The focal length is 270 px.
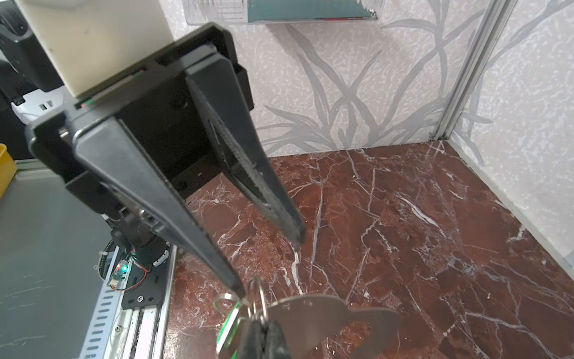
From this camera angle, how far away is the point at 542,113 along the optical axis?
23.10 inches

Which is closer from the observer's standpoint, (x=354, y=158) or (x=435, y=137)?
(x=354, y=158)

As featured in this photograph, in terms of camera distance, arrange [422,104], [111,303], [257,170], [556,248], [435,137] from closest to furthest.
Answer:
[257,170] < [111,303] < [556,248] < [422,104] < [435,137]

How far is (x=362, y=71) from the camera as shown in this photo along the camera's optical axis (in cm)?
69.4

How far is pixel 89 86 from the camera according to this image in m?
0.12

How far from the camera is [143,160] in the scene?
0.322ft

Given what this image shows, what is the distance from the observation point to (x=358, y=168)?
0.71 meters

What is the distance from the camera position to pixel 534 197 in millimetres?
618

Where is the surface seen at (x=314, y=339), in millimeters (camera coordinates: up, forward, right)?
(-60, 110, 10)

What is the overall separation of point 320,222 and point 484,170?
0.45 meters

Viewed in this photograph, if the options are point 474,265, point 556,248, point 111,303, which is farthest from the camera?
point 556,248

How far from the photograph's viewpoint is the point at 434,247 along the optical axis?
1.832 ft

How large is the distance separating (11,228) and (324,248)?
0.69 meters

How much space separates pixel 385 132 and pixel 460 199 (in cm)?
26.8

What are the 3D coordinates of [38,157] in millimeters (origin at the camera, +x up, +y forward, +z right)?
(9, 102, -103)

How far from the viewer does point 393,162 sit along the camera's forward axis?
728mm

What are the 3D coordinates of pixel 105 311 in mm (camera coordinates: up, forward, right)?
(-216, 445, -318)

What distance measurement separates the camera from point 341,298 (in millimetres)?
483

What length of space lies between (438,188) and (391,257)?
23.3 cm

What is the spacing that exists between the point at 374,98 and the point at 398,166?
180mm

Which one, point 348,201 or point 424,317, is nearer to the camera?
point 424,317

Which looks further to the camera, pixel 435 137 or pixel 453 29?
pixel 435 137

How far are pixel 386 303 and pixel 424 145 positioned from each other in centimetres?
46.0
